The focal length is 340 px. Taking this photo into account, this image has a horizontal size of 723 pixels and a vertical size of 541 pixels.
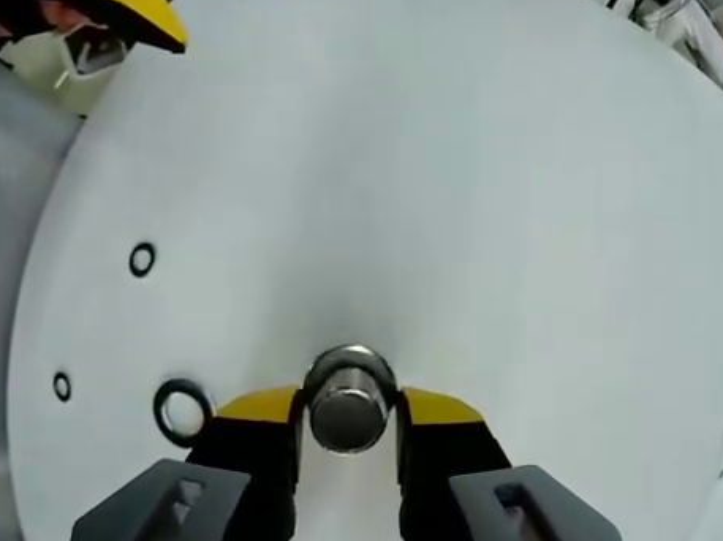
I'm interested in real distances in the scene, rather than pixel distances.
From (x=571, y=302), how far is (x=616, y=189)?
0.084m

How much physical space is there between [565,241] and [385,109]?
11.9 cm

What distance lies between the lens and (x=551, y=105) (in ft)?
0.560

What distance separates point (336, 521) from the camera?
12.2 cm

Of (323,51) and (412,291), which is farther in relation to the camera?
(323,51)

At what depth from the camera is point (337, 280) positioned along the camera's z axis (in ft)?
0.478

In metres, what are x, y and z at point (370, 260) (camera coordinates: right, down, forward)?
(0.004, -0.004, 0.148)

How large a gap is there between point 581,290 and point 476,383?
73 millimetres

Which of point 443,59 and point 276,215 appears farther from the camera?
point 443,59

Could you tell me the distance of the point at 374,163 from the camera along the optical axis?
0.520ft

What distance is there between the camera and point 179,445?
0.127 m

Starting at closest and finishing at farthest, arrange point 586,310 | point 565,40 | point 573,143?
point 586,310
point 573,143
point 565,40

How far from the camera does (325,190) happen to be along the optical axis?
0.155 metres

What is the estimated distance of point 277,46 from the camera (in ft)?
0.585

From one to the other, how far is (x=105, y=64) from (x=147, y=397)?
106.6 cm

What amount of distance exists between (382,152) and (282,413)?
0.127m

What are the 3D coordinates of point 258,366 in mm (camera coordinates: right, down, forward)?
(-44, 42, 137)

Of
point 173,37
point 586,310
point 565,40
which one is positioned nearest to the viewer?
point 173,37

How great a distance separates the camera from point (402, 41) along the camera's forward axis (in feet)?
0.589

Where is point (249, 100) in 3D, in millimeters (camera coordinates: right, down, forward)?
(-64, -98, 168)

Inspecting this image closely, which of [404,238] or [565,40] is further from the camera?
[565,40]

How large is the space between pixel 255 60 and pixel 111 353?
194 mm

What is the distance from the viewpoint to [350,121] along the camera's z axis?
164mm
